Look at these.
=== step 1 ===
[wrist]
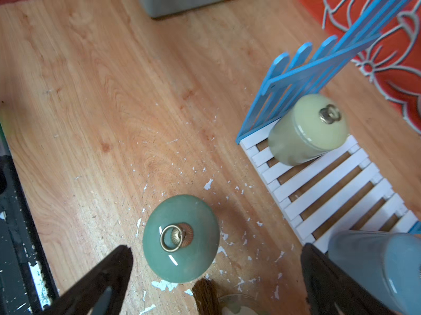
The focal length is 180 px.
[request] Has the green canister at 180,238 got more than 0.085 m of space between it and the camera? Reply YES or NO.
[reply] YES.
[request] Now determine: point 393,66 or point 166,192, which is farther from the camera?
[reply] Point 393,66.
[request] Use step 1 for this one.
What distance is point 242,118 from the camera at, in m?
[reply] Approximately 0.344 m.
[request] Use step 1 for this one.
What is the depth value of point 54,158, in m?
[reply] Approximately 0.275 m.
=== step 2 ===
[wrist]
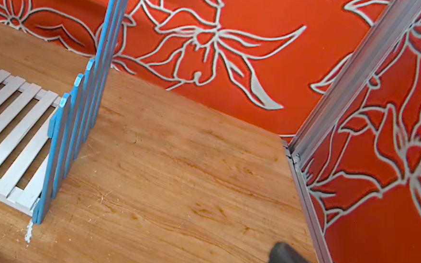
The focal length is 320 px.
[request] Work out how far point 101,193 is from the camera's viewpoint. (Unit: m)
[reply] Approximately 0.431 m.
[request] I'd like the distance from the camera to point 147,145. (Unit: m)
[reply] Approximately 0.546 m.
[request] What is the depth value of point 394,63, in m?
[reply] Approximately 0.638 m.
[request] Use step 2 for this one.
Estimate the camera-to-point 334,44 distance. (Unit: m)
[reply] Approximately 0.688 m.
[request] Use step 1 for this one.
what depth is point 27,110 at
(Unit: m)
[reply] Approximately 0.291 m.
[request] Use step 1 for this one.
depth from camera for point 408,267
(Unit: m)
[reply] Approximately 0.184 m.
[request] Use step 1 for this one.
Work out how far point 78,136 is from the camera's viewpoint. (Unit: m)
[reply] Approximately 0.289 m.
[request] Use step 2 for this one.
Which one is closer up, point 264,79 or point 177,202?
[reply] Point 177,202.
